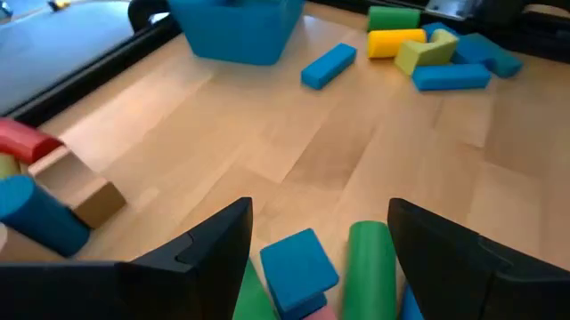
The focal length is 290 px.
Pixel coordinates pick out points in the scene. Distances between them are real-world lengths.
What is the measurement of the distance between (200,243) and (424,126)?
263 millimetres

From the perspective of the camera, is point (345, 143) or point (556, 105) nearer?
point (345, 143)

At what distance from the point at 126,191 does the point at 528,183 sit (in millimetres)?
331

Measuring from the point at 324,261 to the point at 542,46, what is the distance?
393 mm

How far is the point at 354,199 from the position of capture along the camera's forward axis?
0.748 ft

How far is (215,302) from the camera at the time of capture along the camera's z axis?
7.0cm

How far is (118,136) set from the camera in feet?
0.890

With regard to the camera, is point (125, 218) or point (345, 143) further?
point (345, 143)

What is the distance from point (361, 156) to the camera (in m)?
0.255

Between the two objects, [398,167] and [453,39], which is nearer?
[398,167]

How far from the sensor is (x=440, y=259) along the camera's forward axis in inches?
2.92

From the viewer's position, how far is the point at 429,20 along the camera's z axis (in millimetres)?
380

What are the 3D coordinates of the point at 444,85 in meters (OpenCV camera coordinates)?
(0.167, -0.083, 0.305)

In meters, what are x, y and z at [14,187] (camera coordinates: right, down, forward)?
(-0.159, 0.014, 0.166)

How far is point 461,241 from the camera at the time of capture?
70 mm

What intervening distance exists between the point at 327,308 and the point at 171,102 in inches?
9.66

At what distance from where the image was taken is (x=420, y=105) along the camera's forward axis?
295mm

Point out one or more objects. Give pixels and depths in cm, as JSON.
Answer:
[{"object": "blue cube", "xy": [298, 266], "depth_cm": 13.8}, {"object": "green cylinder", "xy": [370, 266], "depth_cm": 16.8}]
